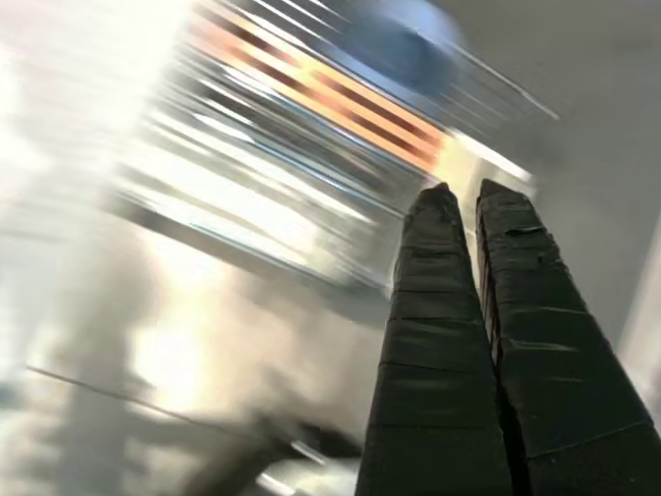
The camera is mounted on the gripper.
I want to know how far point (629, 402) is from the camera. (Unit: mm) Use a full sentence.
The estimated depth of point (629, 402) from the camera is 78 millimeters.
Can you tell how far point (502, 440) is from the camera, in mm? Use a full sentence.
In camera coordinates, point (502, 440) has a depth of 76 millimeters.
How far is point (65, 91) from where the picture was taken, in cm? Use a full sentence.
Measured from the camera, point (65, 91) is 27.8 centimeters away.
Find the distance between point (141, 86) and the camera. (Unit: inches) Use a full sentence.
In this image, the depth of point (141, 86) is roughly 11.2 inches.
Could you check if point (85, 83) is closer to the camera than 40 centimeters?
Yes.
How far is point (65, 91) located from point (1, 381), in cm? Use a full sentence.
The actual distance between point (65, 91) and point (1, 381) is close to 11.6 centimeters.
